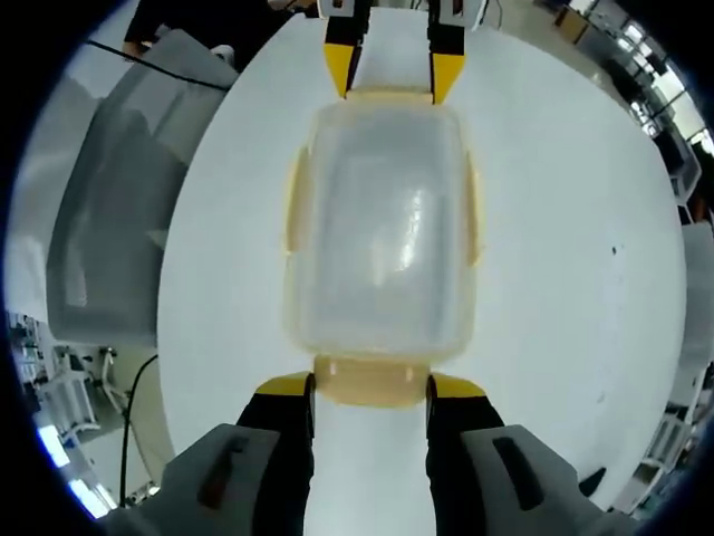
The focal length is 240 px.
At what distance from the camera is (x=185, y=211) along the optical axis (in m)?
0.22

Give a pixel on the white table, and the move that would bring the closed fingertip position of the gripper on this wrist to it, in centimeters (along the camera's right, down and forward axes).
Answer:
(558, 278), offset (19.0, -4.8, 6.2)

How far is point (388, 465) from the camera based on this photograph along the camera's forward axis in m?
0.18

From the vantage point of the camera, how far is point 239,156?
0.718 feet

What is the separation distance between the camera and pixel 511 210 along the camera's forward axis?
19.9 cm

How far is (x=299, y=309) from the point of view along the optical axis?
197 mm

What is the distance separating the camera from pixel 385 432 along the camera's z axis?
0.18m

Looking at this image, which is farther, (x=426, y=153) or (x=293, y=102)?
(x=293, y=102)

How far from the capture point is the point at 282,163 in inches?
8.43

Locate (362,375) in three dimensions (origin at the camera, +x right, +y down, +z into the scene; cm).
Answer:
(-0.3, 5.4, 11.6)

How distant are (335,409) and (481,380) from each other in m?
0.14

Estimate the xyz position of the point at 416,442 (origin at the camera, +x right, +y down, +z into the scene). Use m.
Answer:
(0.048, 0.164, 0.181)

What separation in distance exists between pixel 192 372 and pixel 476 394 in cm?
27.7

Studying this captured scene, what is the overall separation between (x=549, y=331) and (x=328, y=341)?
8.67 inches

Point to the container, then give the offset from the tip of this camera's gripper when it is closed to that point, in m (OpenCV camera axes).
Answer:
(380, 228), offset (0.000, -0.090, 0.059)

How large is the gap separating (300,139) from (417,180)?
0.13 m

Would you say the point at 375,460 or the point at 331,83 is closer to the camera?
the point at 375,460

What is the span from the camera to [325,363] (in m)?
0.12
